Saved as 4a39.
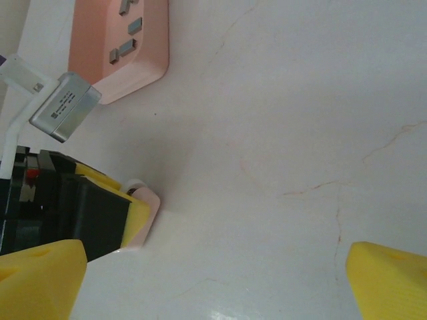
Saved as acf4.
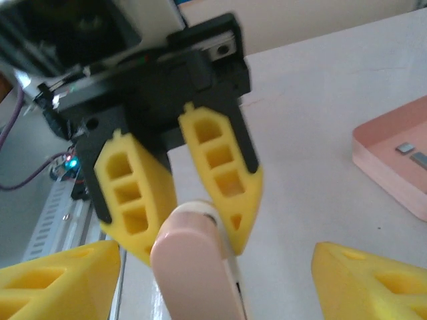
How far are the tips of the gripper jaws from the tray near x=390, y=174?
25.7 cm

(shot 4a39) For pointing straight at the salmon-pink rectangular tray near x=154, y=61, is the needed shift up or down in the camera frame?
up

